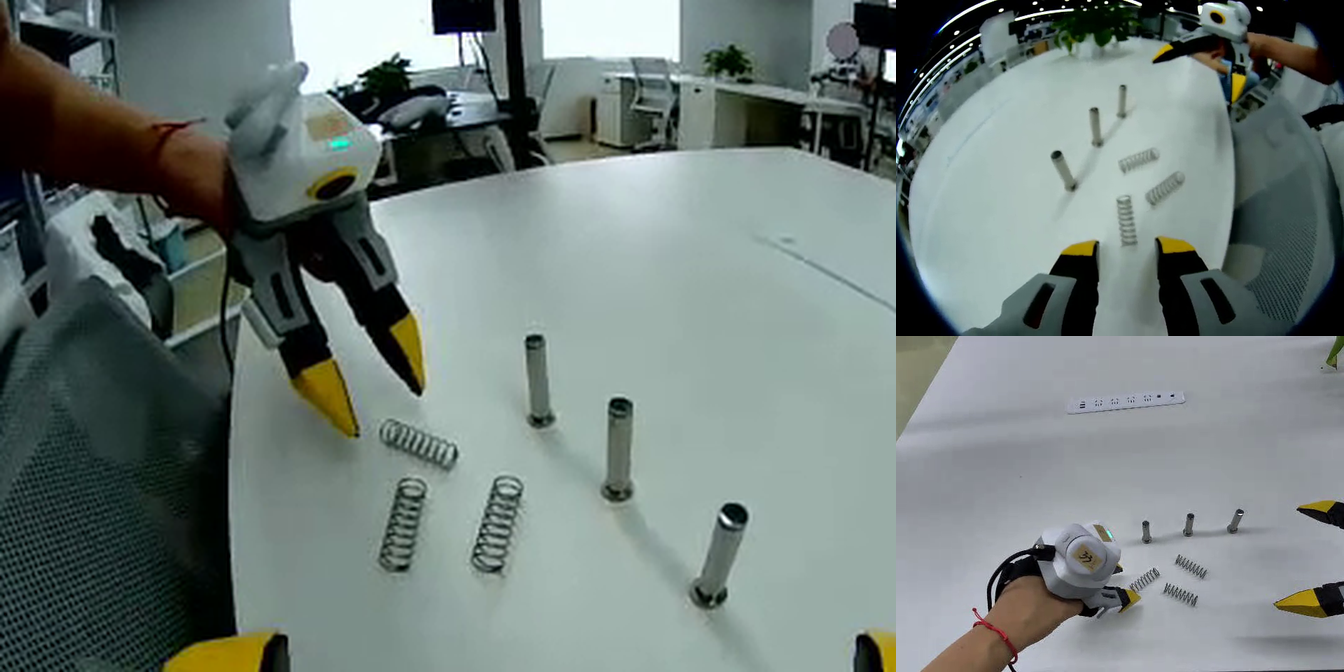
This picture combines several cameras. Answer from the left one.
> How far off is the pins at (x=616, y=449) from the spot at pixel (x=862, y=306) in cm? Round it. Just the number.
34
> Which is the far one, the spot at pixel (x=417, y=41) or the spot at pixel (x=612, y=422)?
spot at pixel (x=417, y=41)
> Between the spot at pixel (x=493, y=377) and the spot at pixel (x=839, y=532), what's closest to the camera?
spot at pixel (x=839, y=532)
